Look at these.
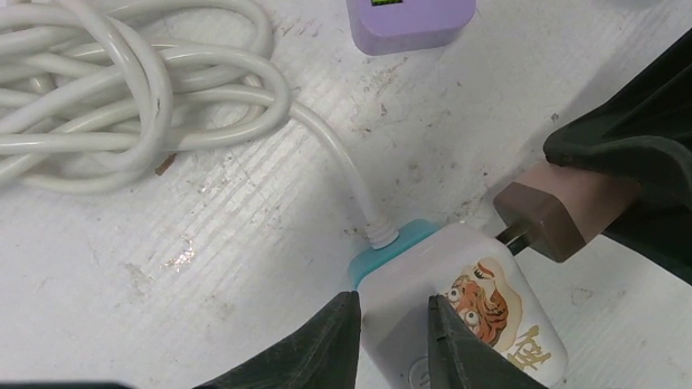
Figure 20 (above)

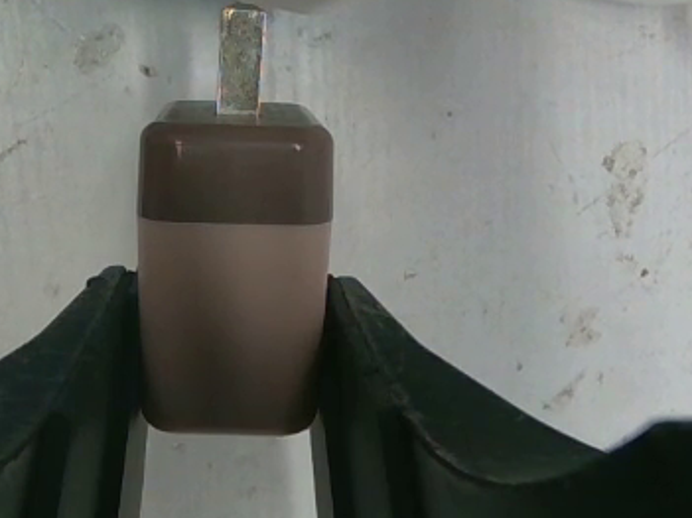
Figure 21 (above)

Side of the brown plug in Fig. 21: left.
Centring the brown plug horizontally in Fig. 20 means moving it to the left.
